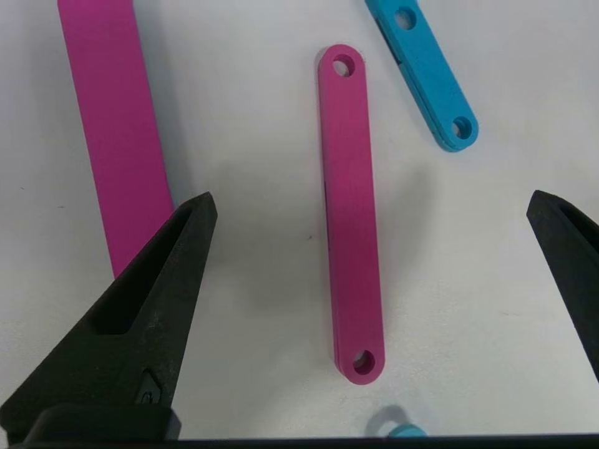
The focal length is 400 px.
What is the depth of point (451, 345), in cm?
16.9
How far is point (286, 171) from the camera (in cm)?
15.0
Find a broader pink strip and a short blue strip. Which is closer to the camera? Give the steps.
Broader pink strip: at (115, 125), depth ≈ 12.4 cm
Short blue strip: at (426, 77), depth ≈ 16.5 cm
Comparison: 12.4 < 16.5
Answer: broader pink strip
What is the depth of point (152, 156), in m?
0.127
